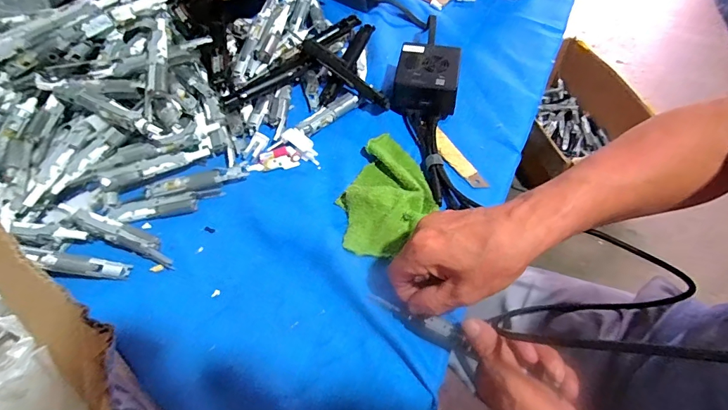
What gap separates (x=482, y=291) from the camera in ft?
0.953

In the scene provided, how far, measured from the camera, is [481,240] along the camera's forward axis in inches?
11.25

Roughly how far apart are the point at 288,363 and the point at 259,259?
0.335ft

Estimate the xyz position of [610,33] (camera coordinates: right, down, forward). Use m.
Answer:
(0.920, -0.640, 1.418)

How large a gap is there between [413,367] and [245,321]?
0.502 ft

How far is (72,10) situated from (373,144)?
370mm

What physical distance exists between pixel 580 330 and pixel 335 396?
0.255 m

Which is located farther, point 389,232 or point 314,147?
point 314,147

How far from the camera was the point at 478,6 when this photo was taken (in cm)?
58.5

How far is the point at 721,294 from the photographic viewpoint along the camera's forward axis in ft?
3.251

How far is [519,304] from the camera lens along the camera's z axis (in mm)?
431

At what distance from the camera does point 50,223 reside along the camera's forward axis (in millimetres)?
405

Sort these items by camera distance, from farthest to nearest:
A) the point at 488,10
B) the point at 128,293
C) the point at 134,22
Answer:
the point at 488,10 > the point at 134,22 > the point at 128,293

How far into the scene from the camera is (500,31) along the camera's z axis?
1.778ft

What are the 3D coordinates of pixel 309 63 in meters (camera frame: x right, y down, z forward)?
(-0.068, -0.180, 0.504)

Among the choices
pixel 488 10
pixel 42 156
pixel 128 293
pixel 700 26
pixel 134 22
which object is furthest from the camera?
pixel 700 26

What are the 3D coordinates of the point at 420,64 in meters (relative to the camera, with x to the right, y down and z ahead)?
(0.067, -0.165, 0.459)

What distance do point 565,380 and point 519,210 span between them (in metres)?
0.150

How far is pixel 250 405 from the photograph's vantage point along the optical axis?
322 mm

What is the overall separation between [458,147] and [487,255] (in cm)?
19.7

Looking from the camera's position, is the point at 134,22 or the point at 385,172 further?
the point at 134,22

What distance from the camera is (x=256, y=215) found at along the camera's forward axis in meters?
0.414
